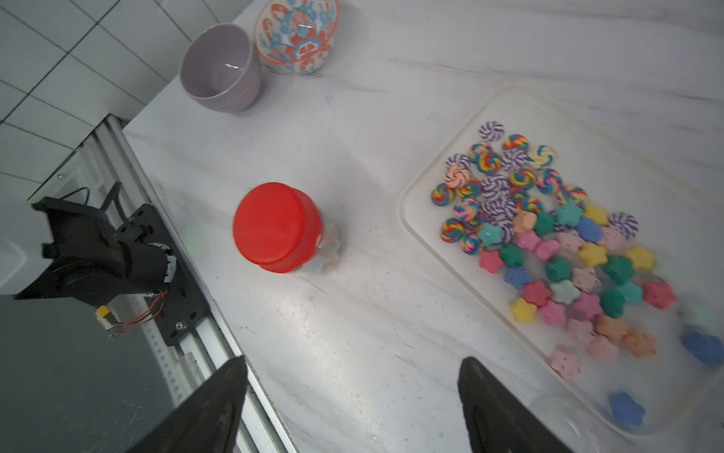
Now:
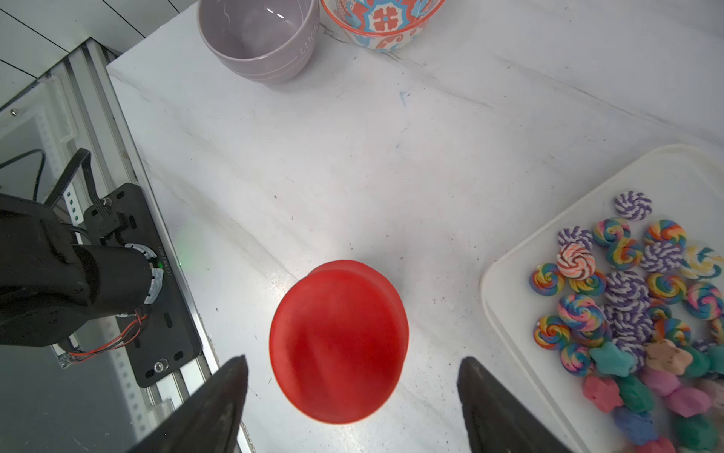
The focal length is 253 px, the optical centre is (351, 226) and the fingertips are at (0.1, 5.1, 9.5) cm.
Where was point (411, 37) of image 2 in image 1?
[321, 58]
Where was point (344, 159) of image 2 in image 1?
[293, 151]
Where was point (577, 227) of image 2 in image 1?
[456, 154]
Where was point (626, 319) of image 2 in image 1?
[498, 206]
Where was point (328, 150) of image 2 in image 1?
[281, 147]
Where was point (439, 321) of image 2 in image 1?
[375, 244]
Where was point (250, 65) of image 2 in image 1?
[217, 99]
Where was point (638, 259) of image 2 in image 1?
[499, 165]
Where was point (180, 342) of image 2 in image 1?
[193, 305]
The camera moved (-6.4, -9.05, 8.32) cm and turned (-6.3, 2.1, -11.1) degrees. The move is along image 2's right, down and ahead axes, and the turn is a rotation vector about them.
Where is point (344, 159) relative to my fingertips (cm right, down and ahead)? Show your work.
Same point in image 1: (293, 151)
Lens distortion: small
Without the rotation = (293, 151) rotated by (6.3, -2.1, 11.1) degrees = (300, 108)
Shift in y = 108 - 159 = -51 px
Pixels from centre = 108 - 226 = -118 px
Depth = (focal length × move down - pixels from centre × move ahead) / shift = (253 × (-9.05) - (-118) × 8.32) / (-51) = (-2289.65 - (-981.76)) / (-51) = -1307.89 / (-51) = 25.6 cm
Right of the camera ≈ -0.7 cm
Down from the camera ≈ -6.3 cm
From the fingertips = (right, down, depth) - fingertips = (-0.7, -6.3, 25.6) - (0.1, 5.1, 9.5) = (-0.8, -11.4, 16.1) cm
If I closed now, would that point be between the fingertips? no
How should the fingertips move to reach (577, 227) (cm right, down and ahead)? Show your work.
Same point in image 1: (456, 154)
Lens distortion: small
Without the rotation = (456, 154) rotated by (6.3, -2.1, 11.1) degrees = (463, 146)
Shift in x = 463 - 577 = -114 px
Pixels from centre = 463 - 351 = 112 px
Depth = (focal length × move right - pixels from centre × move ahead) / shift = (253 × (-6.4) - 112 × 8.32) / (-114) = (-1619.2 - 931.84) / (-114) = -2551.04 / (-114) = 22.4 cm
Right of the camera = (x - centre x) × depth / focal length = (577 - 351) × 22.4 / 253 = 20.0 cm
Down from the camera = (y - centre y) × depth / focal length = (227 - 226) × 22.4 / 253 = 0.1 cm
From the fingertips = (right, down, depth) - fingertips = (20.0, 0.1, 22.4) - (0.1, 5.1, 9.5) = (19.9, -5.0, 12.9) cm
If I closed now, would that point be between the fingertips? no
